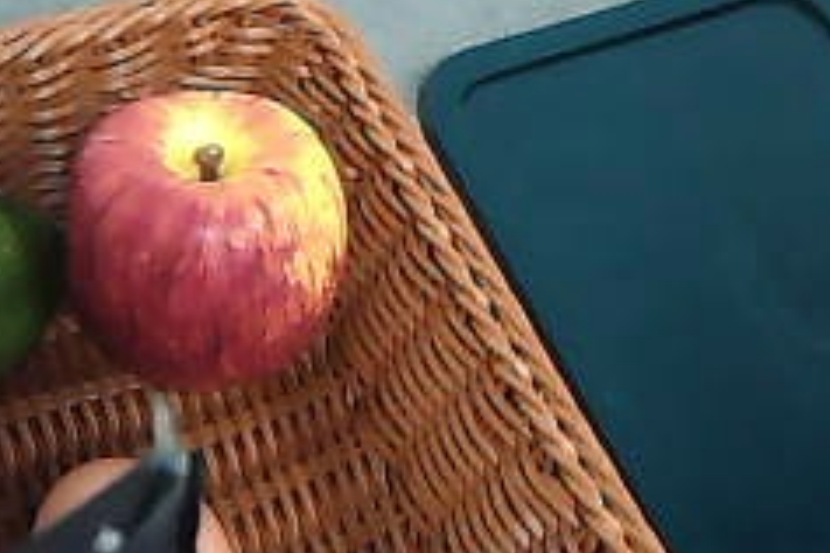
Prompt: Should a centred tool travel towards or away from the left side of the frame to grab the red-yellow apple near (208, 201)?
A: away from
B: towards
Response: B

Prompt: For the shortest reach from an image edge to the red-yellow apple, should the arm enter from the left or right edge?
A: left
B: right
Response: A

